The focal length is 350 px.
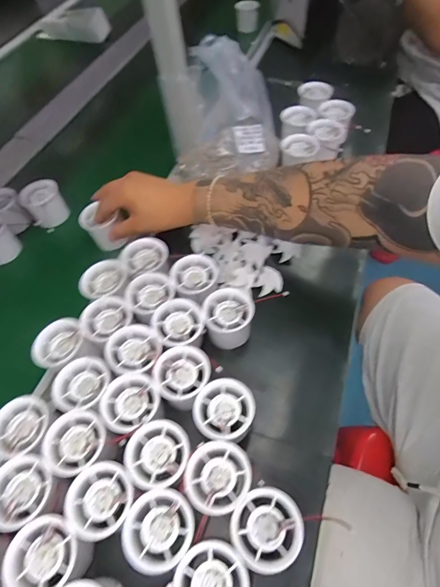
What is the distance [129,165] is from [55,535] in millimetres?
1900

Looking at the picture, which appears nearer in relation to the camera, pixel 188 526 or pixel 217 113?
pixel 188 526

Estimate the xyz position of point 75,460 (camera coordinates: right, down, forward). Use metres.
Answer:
(-0.136, 0.157, 0.328)

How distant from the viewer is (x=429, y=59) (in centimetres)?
90.6

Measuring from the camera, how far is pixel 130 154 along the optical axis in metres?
1.885

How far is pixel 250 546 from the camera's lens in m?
0.286

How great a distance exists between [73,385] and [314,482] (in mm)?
264

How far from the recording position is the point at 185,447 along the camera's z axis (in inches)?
12.82

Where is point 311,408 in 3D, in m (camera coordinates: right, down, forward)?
(0.102, 0.128, 0.391)

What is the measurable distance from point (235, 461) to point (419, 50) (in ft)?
3.510

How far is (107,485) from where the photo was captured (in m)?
0.316

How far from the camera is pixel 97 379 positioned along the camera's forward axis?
0.366 m

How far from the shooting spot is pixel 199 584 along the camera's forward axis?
0.273 metres

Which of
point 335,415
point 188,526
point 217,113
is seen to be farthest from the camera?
point 217,113

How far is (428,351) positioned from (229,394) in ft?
1.274

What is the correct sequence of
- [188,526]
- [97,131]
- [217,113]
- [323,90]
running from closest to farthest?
[188,526] < [217,113] < [323,90] < [97,131]

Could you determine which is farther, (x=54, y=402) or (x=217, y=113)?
(x=217, y=113)

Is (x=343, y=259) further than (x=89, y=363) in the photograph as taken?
Yes

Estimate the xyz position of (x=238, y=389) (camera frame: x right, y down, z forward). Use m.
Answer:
(0.019, 0.096, 0.351)

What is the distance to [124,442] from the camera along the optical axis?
347mm

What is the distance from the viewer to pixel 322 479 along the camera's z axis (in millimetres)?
347

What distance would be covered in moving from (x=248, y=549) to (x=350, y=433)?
46.8cm

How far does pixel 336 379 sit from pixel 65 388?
0.980 ft
